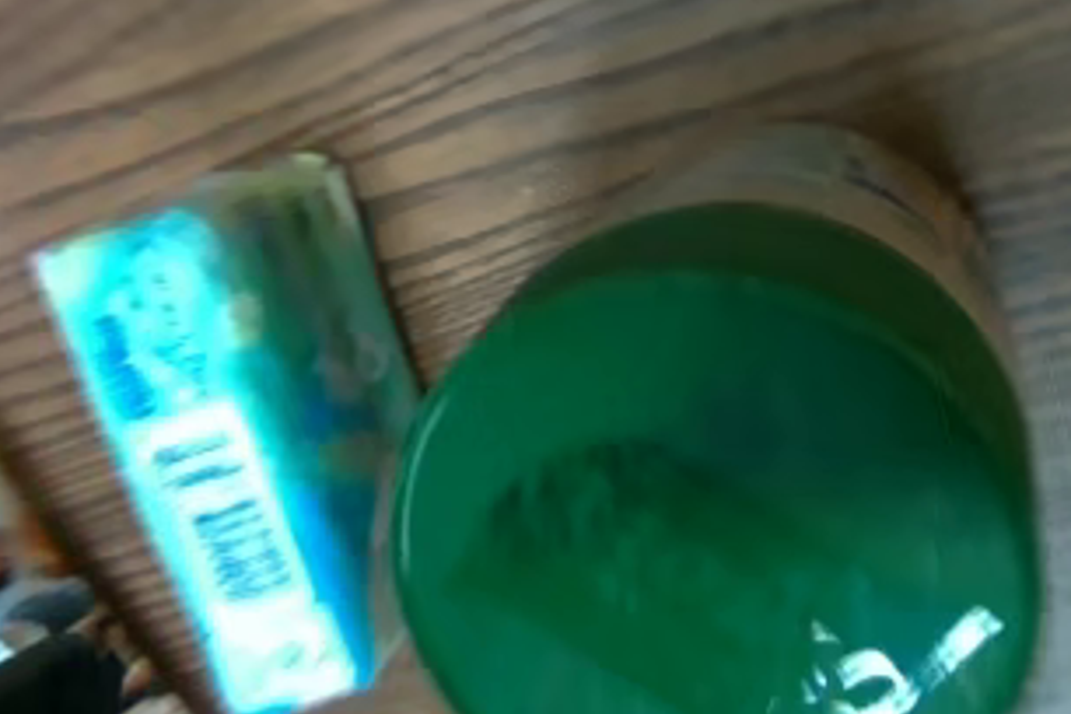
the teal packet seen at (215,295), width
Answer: 4.9 cm wide.
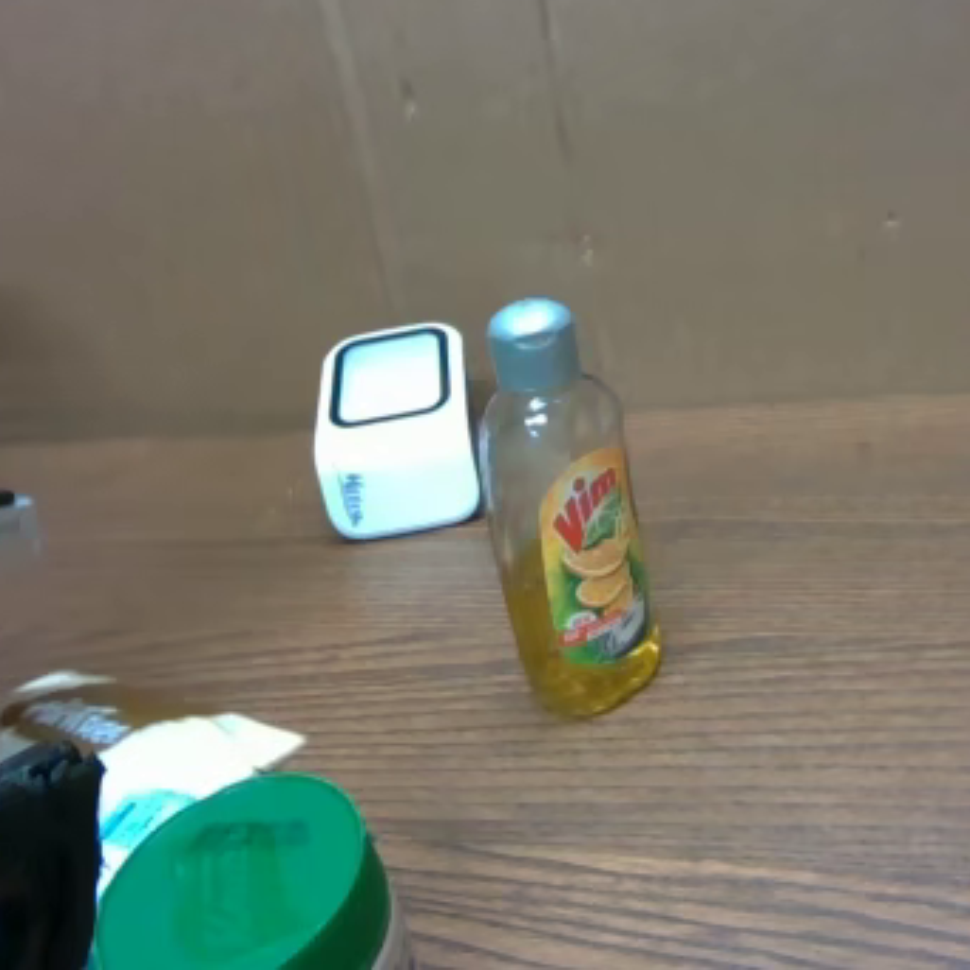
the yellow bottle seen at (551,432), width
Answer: 5.5 cm wide.
